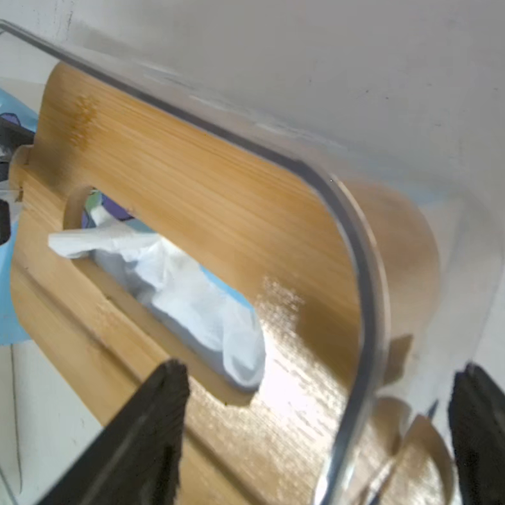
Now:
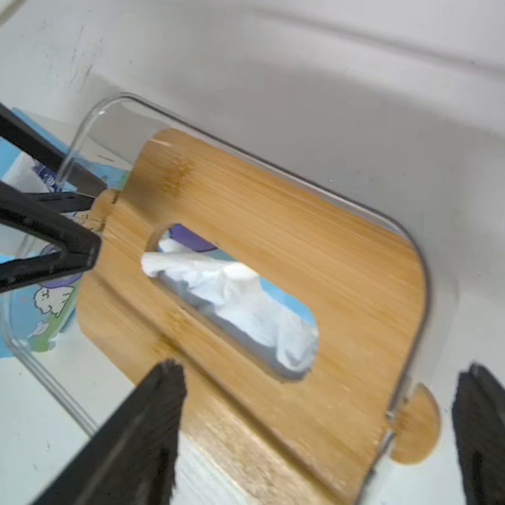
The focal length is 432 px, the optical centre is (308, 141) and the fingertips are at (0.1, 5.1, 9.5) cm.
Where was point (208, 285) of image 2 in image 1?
[149, 263]
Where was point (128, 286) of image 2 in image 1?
[48, 271]
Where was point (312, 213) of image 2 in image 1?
[239, 167]
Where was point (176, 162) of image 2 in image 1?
[80, 103]
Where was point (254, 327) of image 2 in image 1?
[195, 323]
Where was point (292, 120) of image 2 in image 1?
[278, 29]
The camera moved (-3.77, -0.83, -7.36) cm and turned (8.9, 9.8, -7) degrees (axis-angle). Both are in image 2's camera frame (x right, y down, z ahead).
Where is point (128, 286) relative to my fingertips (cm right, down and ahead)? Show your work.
Same point in image 1: (48, 271)
Lens distortion: small
Corrected for the turn = (48, 271) rotated by (-8.9, -9.8, 7) degrees = (-109, 328)
Shift in x = -109 - 128 = -237 px
Pixels from centre = -109 - 308 = -417 px
Depth = (focal length * move right - pixels from centre * move ahead) / shift = (432 * (-3.77) - (-417) * (-7.36)) / (-237) = (-1628.64 - 3069.12) / (-237) = -4697.76 / (-237) = 19.8 cm
Right of the camera ~ -8.3 cm
Down from the camera ~ 6.2 cm
Offset = (right, down, depth) - fingertips = (-8.3, 6.2, 19.8) - (0.1, 5.1, 9.5) = (-8.4, 1.1, 10.3) cm
Between the fingers? no
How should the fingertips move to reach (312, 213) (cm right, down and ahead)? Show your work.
Same point in image 1: (239, 167)
Lens distortion: small
Corrected for the turn = (239, 167) rotated by (-8.9, -9.8, 7) degrees = (151, 224)
Shift in x = 151 - 312 = -161 px
Pixels from centre = 151 - 308 = -157 px
Depth = (focal length * move right - pixels from centre * move ahead) / shift = (432 * (-3.77) - (-157) * (-7.36)) / (-161) = (-1628.64 - 1155.52) / (-161) = -2784.16 / (-161) = 17.3 cm
Right of the camera ~ 0.2 cm
Down from the camera ~ 2.7 cm
Offset = (right, down, depth) - fingertips = (0.2, 2.7, 17.3) - (0.1, 5.1, 9.5) = (0.1, -2.4, 7.8) cm
Between the fingers? no
